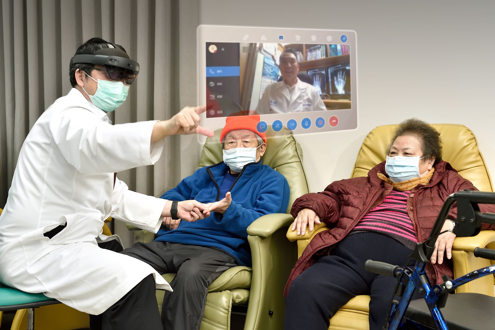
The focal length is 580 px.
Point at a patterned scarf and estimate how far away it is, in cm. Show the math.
Location: (408, 182)
Endpoints: (378, 177), (430, 179)
Size in pixels = √((430 − 378)² + (179 − 177)²) = 52 px
Real size ≈ 20.0 cm
Depth = focal length × real size / size in pixels = 580 × 20.0 / 52 = 223.1 cm
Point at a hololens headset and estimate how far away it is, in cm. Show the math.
Location: (111, 63)
Endpoints: (76, 55), (138, 71)
Size in pixels = √((138 − 76)² + (71 − 55)²) = 64 px
Real size ≈ 21.8 cm
Depth = focal length × real size / size in pixels = 580 × 21.8 / 64 = 197.6 cm
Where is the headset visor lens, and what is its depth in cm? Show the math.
Location: (120, 74)
Endpoints: (105, 70), (135, 77)
Size in pixels = √((135 − 105)² + (77 − 70)²) = 31 px
Real size ≈ 10.7 cm
Depth = focal length × real size / size in pixels = 580 × 10.7 / 31 = 200.2 cm
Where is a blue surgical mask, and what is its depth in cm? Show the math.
Location: (108, 94)
Endpoints: (84, 92), (126, 94)
Size in pixels = √((126 − 84)² + (94 − 92)²) = 42 px
Real size ≈ 14.4 cm
Depth = focal length × real size / size in pixels = 580 × 14.4 / 42 = 198.9 cm
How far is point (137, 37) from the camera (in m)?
2.640
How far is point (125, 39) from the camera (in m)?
2.675
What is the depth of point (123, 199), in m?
2.156
